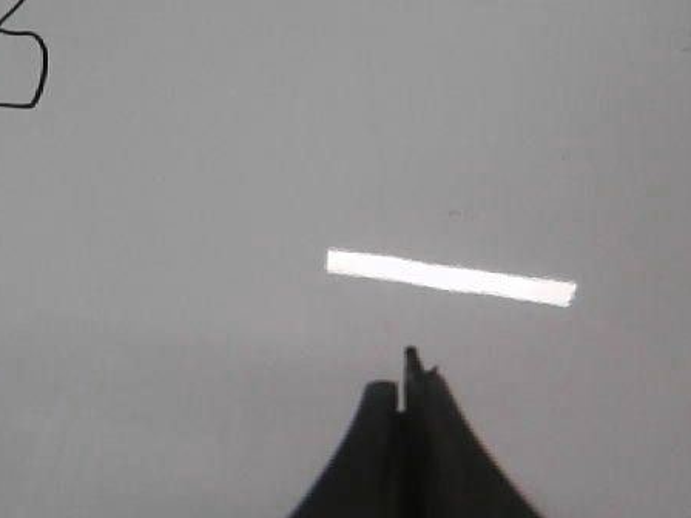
> Estimate the real-world distance between point x=309, y=376 and point x=378, y=244. Answer in a sentence.
A string stretched from point x=309, y=376 to point x=378, y=244 would measure 2.5 inches.
> Depth of point x=378, y=244 from the viewer? Tell me briefly.
Point x=378, y=244 has a depth from the camera of 13.2 inches.
> Which of these is closer to the viewer: point x=383, y=444 or point x=87, y=28? Answer in a sentence.
Between point x=383, y=444 and point x=87, y=28, the one closer to the camera is point x=383, y=444.
> How much distance lies between point x=87, y=28 and point x=208, y=467, point to point? Tell me briefly.
From point x=87, y=28 to point x=208, y=467 it is 7.9 inches.
> Tell me the distance between the camera and point x=309, y=376. Tell me briefly.
The distance between the lens and point x=309, y=376 is 13.1 inches.
> Taking depth into account, what's the distance between point x=370, y=105 and point x=383, y=444? Tell me briefly.
Straight-line distance, point x=370, y=105 to point x=383, y=444: 10.4 inches.
> How far does the camera sit from point x=208, y=467? Answer in a sentence.
Relative to the camera, point x=208, y=467 sits at a depth of 13.0 inches.
